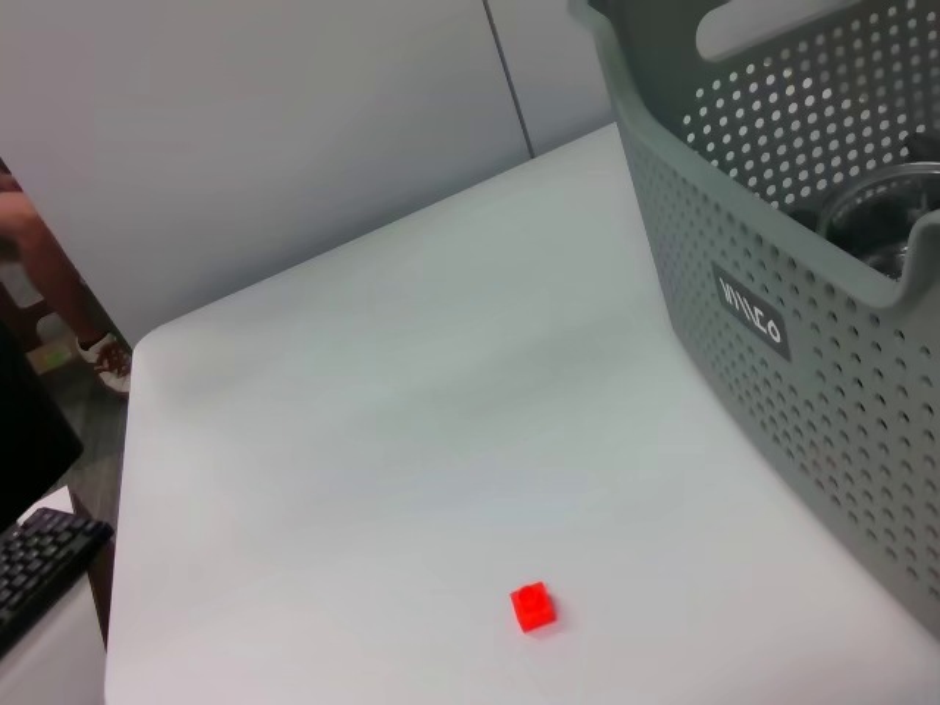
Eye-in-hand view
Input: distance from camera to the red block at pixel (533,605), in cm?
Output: 38.9 cm.
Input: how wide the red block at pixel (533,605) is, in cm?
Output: 1.8 cm.
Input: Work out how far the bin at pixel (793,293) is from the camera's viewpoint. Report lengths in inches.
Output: 11.8 in.
